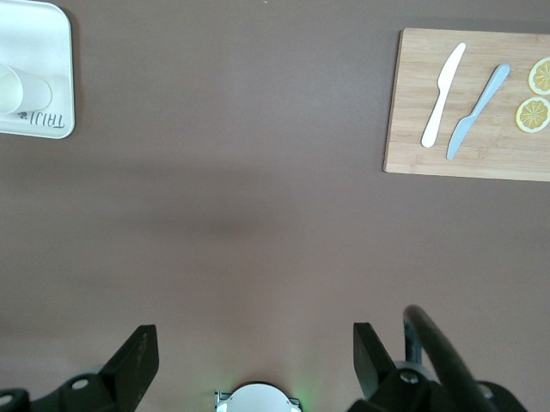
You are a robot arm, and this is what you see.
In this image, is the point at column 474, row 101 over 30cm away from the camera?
Yes.
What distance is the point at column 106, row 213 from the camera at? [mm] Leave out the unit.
637
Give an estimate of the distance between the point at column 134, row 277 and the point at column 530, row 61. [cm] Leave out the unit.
81.7
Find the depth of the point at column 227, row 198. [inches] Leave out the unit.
24.6
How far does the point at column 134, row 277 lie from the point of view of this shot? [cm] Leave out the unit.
66.9
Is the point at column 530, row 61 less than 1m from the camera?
Yes.
